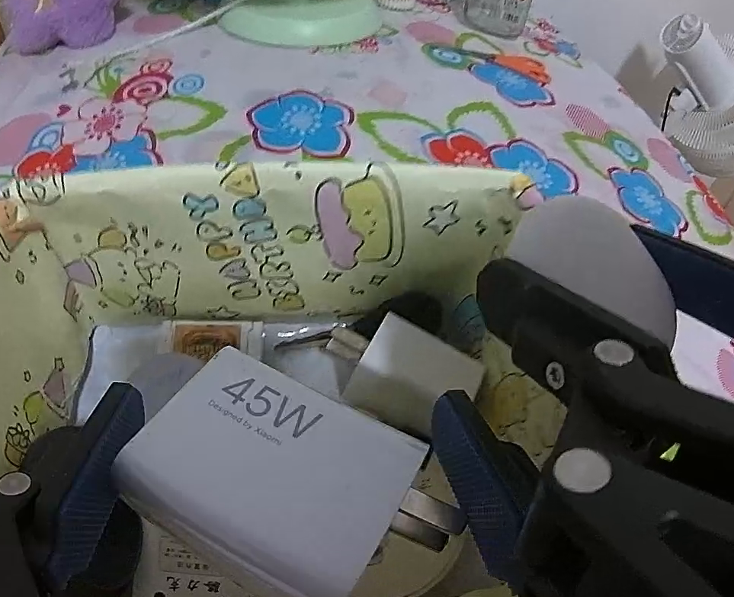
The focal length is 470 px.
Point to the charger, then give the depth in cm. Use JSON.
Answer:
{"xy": [273, 474], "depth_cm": 8.8}

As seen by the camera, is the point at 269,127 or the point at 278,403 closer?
the point at 278,403

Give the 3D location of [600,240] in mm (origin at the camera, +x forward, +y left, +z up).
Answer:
(110, -61, 14)

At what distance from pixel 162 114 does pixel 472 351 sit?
271 mm

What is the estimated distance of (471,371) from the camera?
0.573 feet

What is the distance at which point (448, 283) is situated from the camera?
0.20 m

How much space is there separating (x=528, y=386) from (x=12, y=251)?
0.600 ft

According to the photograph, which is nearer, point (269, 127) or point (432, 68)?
point (269, 127)

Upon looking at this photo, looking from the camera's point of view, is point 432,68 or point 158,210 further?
point 432,68

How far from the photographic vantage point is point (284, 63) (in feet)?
1.18

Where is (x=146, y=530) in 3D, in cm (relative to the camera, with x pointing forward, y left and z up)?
(13.5, 7.2, -8.2)

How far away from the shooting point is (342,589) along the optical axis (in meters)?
0.08

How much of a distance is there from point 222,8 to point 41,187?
35.2 cm

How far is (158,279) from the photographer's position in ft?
0.55

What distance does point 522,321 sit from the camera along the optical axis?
0.304 feet

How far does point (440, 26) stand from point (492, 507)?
50.2 cm

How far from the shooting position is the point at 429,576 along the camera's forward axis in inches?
6.02

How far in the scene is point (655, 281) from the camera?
0.11 m
